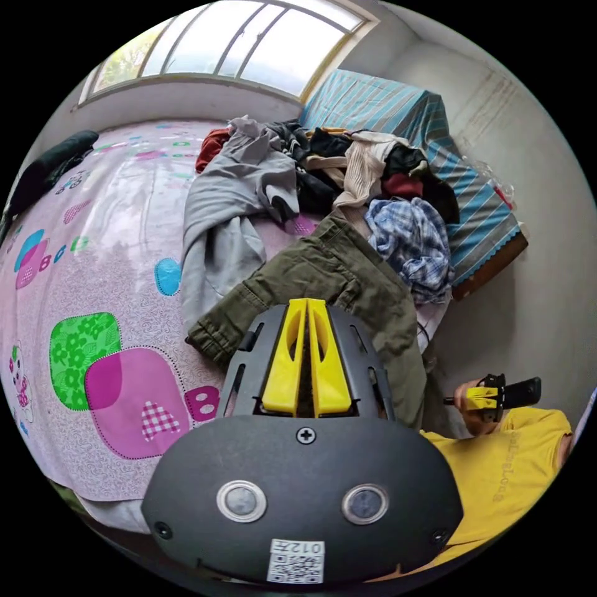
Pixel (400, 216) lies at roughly 472 millimetres from the camera.
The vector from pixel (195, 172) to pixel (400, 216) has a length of 679 millimetres.
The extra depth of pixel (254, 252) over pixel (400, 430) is 236 millimetres.
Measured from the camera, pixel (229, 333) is 192 millimetres away.
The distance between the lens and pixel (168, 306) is 203 millimetres.
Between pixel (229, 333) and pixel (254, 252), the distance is 151 millimetres.
